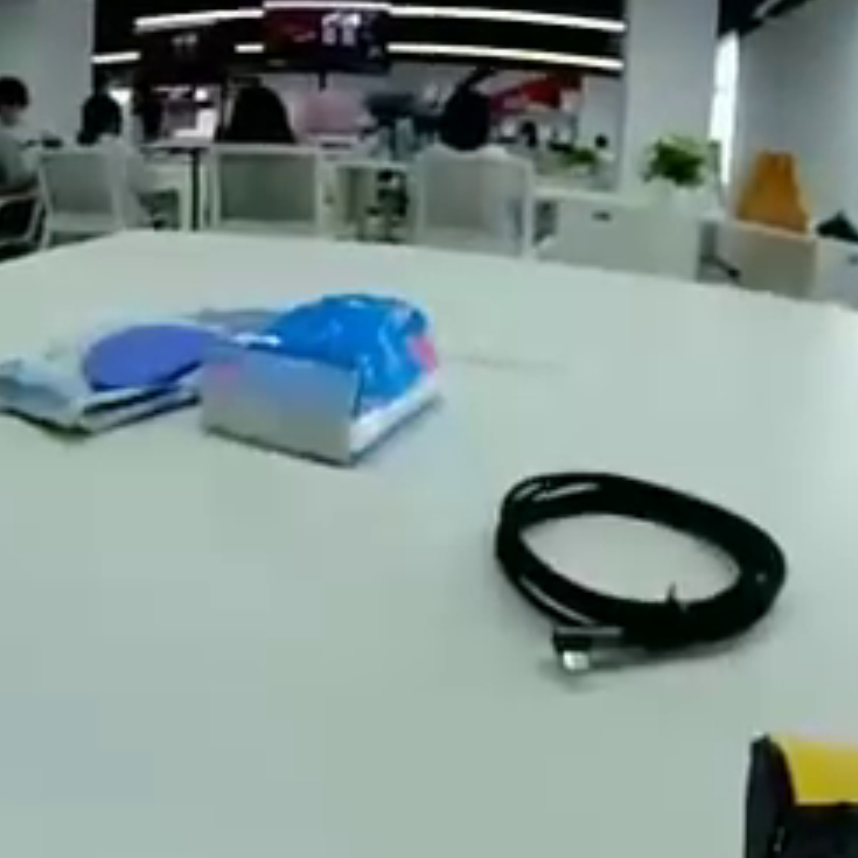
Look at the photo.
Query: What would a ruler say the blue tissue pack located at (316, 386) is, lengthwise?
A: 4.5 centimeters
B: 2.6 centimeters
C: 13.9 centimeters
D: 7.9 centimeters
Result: C
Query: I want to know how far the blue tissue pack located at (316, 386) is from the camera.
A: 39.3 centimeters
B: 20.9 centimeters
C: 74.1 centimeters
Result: A
